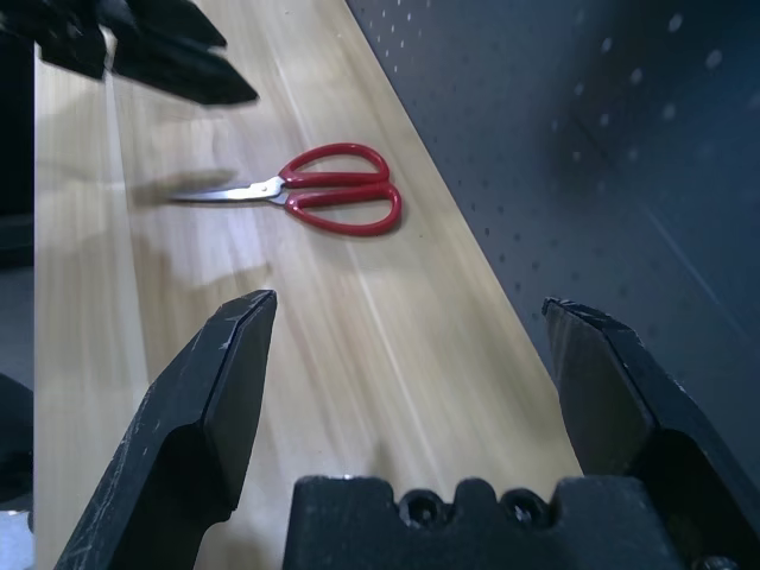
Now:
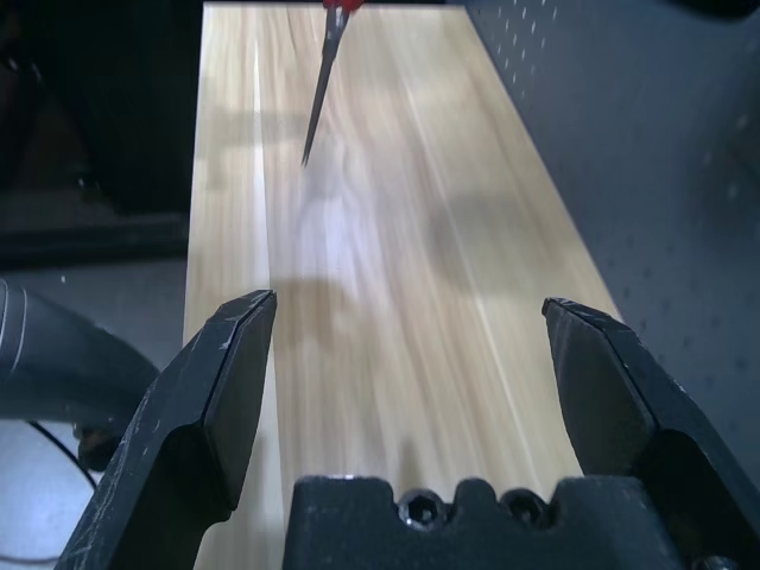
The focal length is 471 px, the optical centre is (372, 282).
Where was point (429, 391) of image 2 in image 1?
[316, 377]
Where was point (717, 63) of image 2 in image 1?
[555, 33]
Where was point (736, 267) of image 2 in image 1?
[587, 227]
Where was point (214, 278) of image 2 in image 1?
[70, 285]
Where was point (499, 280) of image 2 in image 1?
[382, 258]
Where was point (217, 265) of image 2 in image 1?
[74, 270]
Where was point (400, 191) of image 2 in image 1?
[276, 174]
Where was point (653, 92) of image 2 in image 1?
[506, 62]
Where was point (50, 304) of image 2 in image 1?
out of view
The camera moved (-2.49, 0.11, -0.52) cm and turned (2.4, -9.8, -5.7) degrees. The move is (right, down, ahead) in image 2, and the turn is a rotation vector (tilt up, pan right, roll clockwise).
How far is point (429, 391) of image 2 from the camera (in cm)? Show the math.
Same point in image 1: (316, 377)
Lens distortion: small
Corrected for the turn = (316, 377) rotated by (-2.4, 9.8, 5.7) degrees = (386, 395)
Disparity in x = 386 - 429 = -43 px
Pixels from centre = 386 - 372 = 14 px
Depth = (focal length × move right - pixels from centre × move ahead) / disparity = (471 × (-2.49) - 14 × (-0.52)) / (-43) = (-1172.79 - (-7.28)) / (-43) = -1165.51 / (-43) = 27.1 cm
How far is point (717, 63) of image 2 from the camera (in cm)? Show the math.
Same point in image 1: (555, 33)
Lens distortion: small
Corrected for the turn = (555, 33) rotated by (-2.4, 9.8, 5.7) degrees = (676, 61)
Disparity in x = 676 - 717 = -41 px
Pixels from centre = 676 - 372 = 304 px
Depth = (focal length × move right - pixels from centre × move ahead) / disparity = (471 × (-2.49) - 304 × (-0.52)) / (-41) = (-1172.79 - (-158.08)) / (-41) = -1014.71 / (-41) = 24.7 cm
